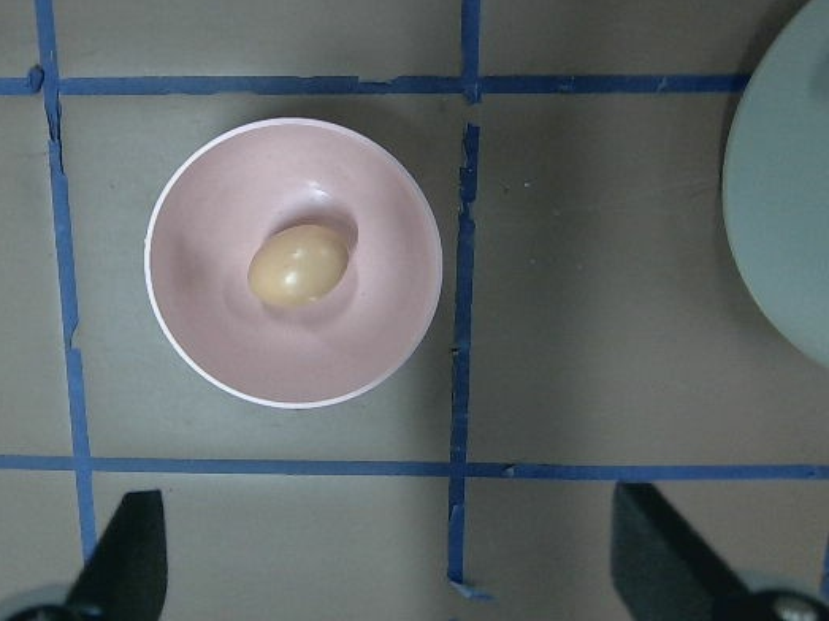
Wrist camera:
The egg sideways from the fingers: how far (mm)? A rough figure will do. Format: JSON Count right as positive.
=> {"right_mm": -28}
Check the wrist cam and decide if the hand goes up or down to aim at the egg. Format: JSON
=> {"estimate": "up"}
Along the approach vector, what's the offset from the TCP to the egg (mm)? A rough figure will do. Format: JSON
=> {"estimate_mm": 241}
